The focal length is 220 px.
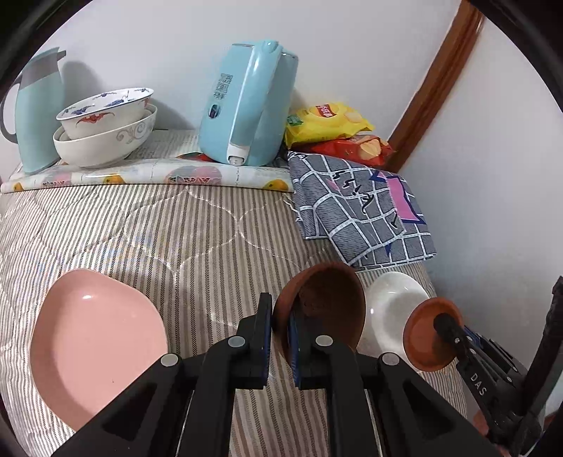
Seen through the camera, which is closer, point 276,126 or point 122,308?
point 122,308

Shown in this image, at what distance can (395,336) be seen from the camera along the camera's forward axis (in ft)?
0.751

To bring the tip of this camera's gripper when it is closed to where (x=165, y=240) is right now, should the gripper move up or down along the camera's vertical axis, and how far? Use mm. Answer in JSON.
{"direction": "up", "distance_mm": 39}

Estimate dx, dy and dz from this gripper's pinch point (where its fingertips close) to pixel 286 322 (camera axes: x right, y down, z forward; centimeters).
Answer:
(0.5, 0.4, -2.9)

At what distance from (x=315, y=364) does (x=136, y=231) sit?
24.5cm

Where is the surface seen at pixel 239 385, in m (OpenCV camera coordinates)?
(-0.013, 0.050, 0.064)

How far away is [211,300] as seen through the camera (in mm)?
207

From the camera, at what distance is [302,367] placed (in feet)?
0.220

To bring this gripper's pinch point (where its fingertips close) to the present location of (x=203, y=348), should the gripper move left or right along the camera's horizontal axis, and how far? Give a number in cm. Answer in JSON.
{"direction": "left", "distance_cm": 6.8}

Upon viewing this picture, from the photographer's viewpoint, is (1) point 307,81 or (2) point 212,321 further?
(1) point 307,81

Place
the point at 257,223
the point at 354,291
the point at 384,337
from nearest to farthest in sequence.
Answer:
the point at 354,291, the point at 384,337, the point at 257,223

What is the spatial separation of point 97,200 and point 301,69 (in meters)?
0.440

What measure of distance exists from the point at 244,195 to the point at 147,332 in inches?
8.95

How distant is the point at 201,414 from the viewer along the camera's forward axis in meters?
0.042

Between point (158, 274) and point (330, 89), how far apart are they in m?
0.484

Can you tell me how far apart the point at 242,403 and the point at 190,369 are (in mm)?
133

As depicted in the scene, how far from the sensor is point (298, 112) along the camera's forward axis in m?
0.376

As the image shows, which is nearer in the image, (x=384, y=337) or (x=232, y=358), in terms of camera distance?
(x=232, y=358)

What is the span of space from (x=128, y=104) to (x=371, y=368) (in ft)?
1.195

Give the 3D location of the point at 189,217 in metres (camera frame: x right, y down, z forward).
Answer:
(-0.112, -0.034, 0.257)

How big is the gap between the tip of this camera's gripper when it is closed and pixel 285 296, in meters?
0.025

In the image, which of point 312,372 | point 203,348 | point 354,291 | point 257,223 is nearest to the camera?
point 312,372

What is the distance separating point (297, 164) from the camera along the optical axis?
291mm

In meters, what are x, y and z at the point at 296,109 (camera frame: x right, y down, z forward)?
(0.043, -0.301, 0.414)

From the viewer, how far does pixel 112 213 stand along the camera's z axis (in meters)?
0.220

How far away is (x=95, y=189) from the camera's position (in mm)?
229

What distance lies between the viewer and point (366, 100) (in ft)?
1.344
